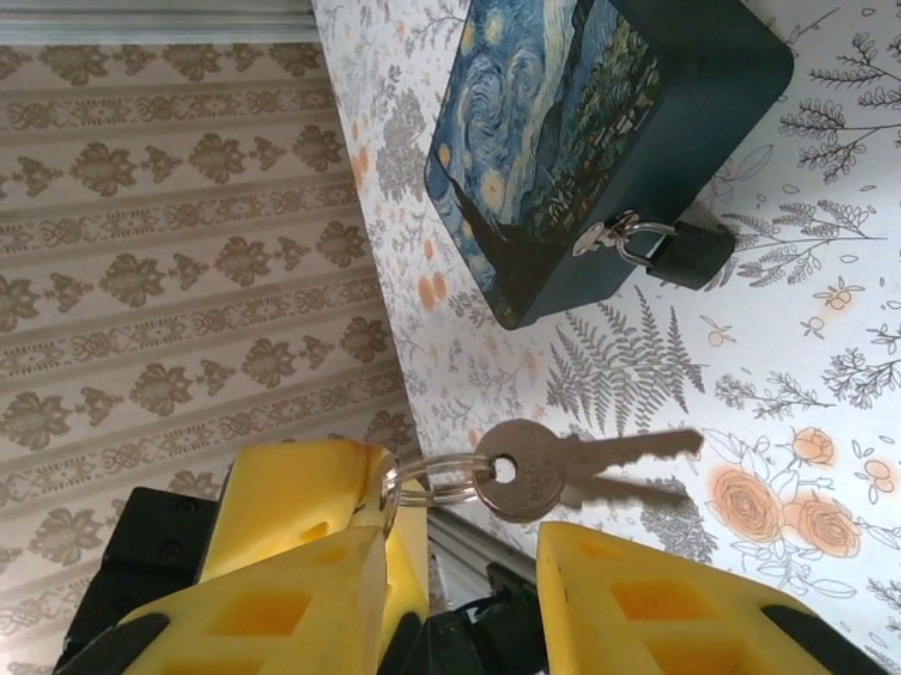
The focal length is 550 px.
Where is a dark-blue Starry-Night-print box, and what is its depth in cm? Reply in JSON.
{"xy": [563, 127], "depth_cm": 23.2}
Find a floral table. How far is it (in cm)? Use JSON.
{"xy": [789, 422], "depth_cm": 25.4}
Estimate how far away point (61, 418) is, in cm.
64.6
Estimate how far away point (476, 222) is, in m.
0.316
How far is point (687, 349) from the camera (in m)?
0.297
